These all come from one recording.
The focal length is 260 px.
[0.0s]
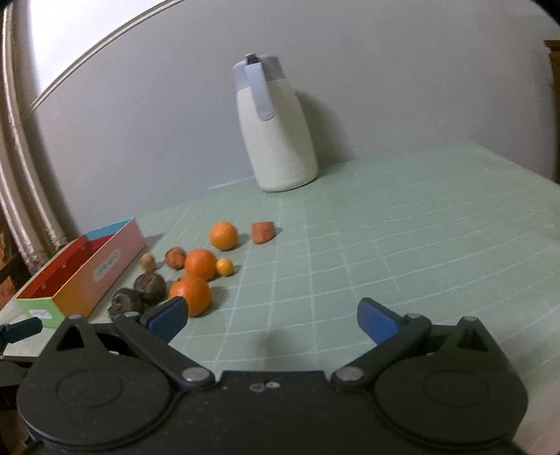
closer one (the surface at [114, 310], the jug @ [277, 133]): The surface at [114, 310]
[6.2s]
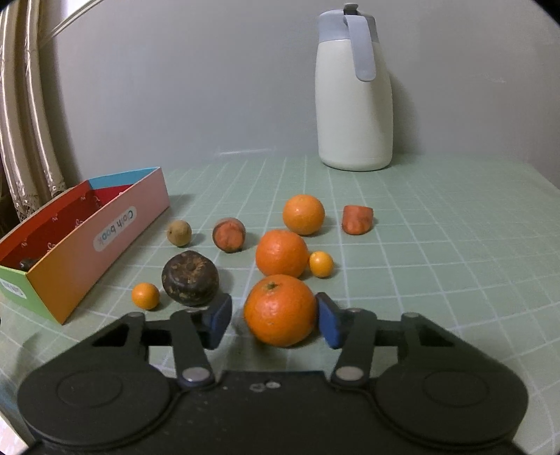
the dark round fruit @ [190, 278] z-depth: 6.8 in
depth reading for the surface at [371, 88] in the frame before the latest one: 19.3 in
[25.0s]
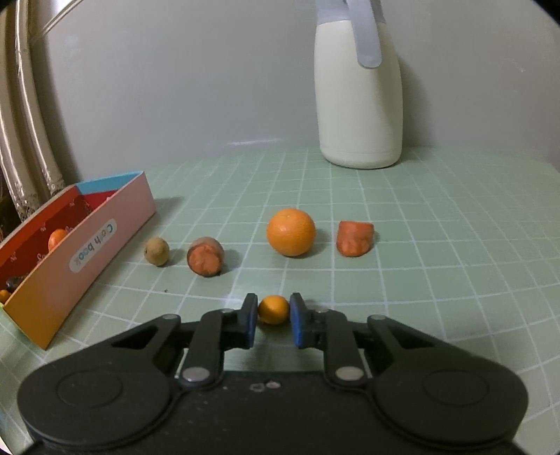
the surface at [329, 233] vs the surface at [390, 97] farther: The surface at [390, 97]
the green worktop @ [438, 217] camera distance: 9.0 in
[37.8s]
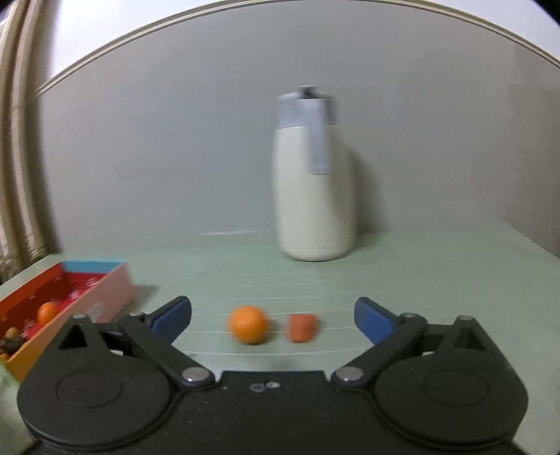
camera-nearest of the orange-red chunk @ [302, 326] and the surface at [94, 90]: The orange-red chunk @ [302, 326]
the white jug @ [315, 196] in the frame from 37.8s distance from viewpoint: 14.6 in
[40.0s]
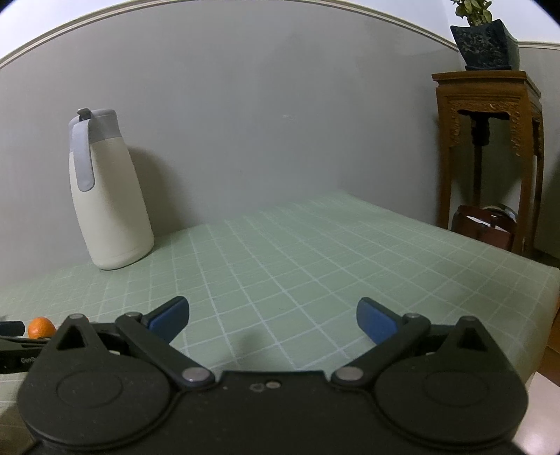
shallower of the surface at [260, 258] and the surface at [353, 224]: The surface at [260, 258]
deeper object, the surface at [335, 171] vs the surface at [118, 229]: The surface at [335, 171]
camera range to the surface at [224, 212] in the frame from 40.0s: 21.7 in
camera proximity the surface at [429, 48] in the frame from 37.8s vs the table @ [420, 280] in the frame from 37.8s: The table @ [420, 280] in the frame from 37.8s
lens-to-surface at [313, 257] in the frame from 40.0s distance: 13.0 in
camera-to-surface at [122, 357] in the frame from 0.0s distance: 2.2 in
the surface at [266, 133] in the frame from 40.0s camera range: 21.1 in
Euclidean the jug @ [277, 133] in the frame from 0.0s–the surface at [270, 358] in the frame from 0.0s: 14.9 in
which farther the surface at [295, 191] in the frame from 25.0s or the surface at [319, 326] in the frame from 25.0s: The surface at [295, 191] in the frame from 25.0s
